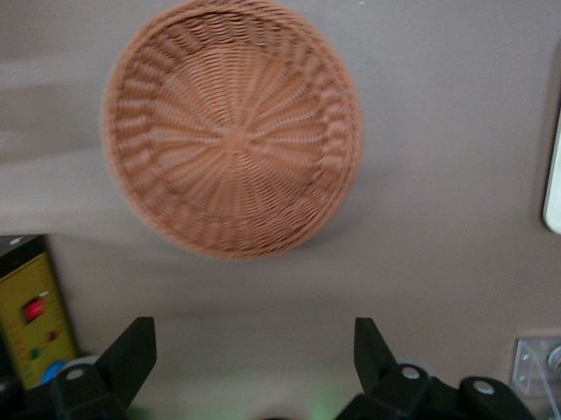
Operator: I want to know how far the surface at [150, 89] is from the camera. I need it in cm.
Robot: 40.1 centimetres
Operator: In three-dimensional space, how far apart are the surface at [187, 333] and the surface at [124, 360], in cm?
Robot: 43.8 centimetres
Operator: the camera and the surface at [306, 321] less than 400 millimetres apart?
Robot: no
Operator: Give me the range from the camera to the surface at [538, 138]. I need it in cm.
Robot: 43.2 centimetres
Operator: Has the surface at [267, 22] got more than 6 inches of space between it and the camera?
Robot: yes
